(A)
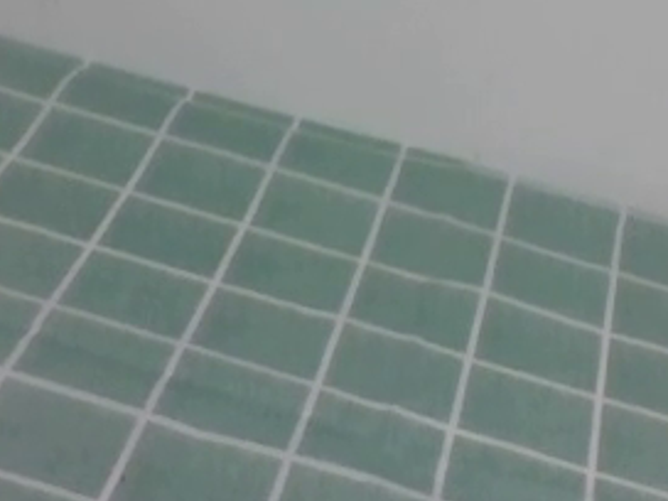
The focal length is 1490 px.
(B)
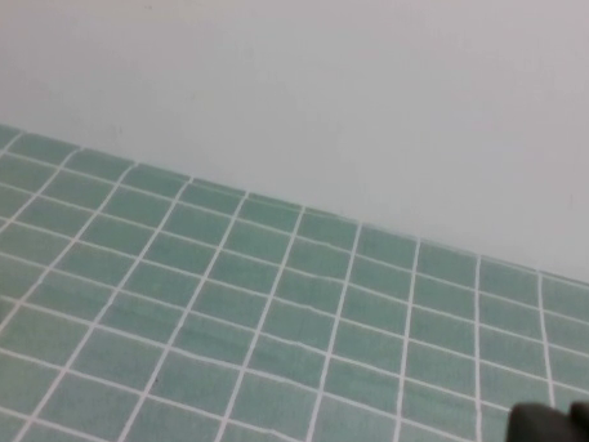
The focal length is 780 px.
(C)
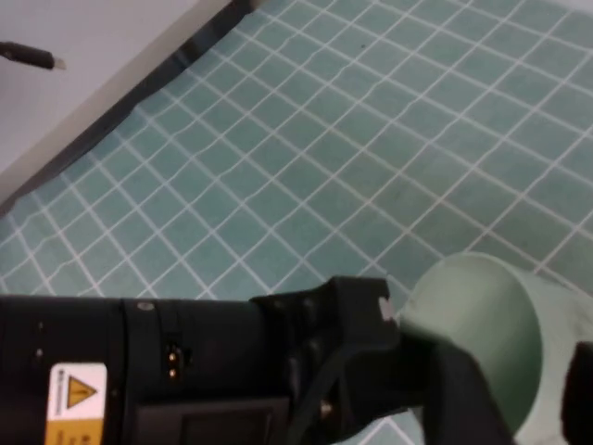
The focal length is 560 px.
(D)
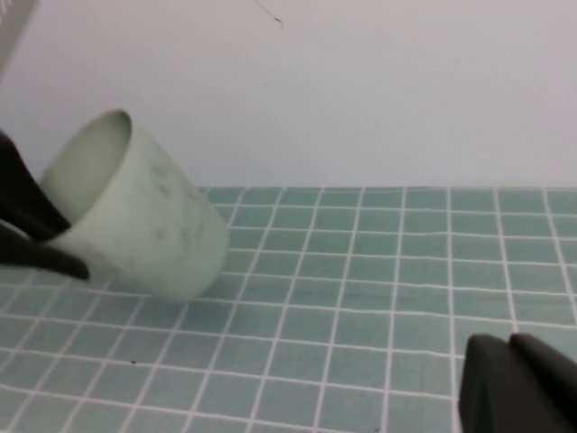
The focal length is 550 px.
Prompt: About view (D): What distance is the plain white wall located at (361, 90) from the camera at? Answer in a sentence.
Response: Relative to the camera, the plain white wall located at (361, 90) sits at a depth of 0.577 metres.

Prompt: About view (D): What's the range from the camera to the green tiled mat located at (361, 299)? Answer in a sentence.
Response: The green tiled mat located at (361, 299) has a depth from the camera of 0.500 metres.

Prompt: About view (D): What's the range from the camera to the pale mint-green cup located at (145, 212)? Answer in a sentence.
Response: The estimated depth of the pale mint-green cup located at (145, 212) from the camera is 0.288 metres.

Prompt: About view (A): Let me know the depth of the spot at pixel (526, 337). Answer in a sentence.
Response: The scene depth at the spot at pixel (526, 337) is 0.557 metres.

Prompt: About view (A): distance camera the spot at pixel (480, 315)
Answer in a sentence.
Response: The distance from the camera to the spot at pixel (480, 315) is 0.561 metres.

